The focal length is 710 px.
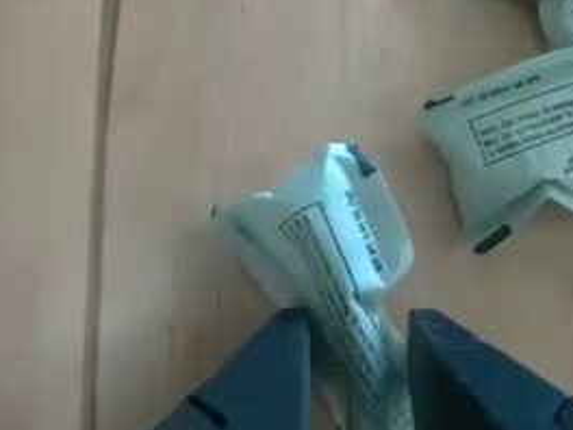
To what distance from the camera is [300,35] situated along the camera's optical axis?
0.384ft

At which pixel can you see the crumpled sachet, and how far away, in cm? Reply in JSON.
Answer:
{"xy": [350, 311], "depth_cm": 9.9}

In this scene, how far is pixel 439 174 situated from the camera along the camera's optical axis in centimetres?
11.5

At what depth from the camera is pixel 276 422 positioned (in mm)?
70

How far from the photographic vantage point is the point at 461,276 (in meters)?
0.113

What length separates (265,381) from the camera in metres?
0.079

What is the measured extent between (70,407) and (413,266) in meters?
0.056

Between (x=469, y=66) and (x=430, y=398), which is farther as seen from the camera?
(x=469, y=66)

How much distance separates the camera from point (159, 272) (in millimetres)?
108

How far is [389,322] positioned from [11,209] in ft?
0.196

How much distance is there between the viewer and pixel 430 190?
0.115 m

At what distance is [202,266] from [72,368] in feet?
0.080

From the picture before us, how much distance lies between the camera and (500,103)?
108 mm

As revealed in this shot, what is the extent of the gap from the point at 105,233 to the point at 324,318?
0.118 feet

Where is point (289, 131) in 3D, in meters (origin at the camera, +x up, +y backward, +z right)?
(0.013, -0.114, 0.001)

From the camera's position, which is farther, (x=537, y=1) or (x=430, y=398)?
(x=537, y=1)

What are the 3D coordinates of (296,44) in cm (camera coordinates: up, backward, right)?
(2.8, -11.7, 0.2)
